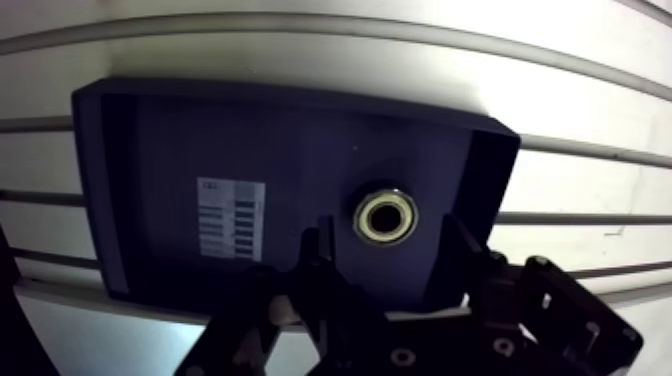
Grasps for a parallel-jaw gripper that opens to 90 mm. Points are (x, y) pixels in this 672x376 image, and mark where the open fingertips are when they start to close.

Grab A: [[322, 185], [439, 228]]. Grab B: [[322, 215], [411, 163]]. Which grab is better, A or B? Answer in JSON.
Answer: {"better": "A", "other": "slips"}

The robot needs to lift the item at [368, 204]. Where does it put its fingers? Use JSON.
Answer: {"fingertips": [[332, 214], [425, 210]]}

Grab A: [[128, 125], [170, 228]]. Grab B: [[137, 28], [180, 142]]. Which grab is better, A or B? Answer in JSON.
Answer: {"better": "B", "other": "too_narrow"}

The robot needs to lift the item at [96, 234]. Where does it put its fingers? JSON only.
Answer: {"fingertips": [[275, 68], [275, 119]]}

